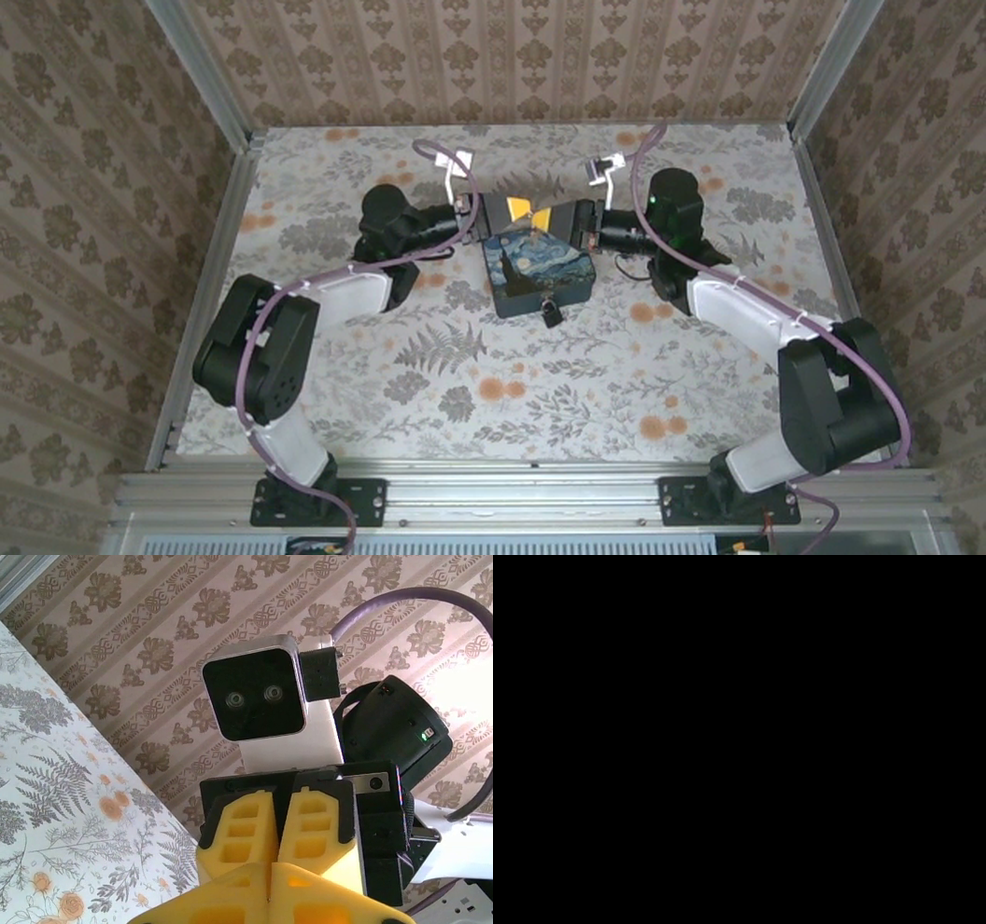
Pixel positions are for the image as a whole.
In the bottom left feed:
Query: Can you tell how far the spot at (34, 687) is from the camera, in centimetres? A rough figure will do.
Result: 57 centimetres
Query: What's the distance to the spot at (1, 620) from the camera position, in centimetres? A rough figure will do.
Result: 68 centimetres
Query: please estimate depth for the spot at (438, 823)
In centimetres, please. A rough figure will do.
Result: 30 centimetres
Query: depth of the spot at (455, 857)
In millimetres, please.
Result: 306 millimetres
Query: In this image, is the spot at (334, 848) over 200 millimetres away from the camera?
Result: no
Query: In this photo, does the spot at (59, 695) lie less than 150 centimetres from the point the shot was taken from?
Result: yes
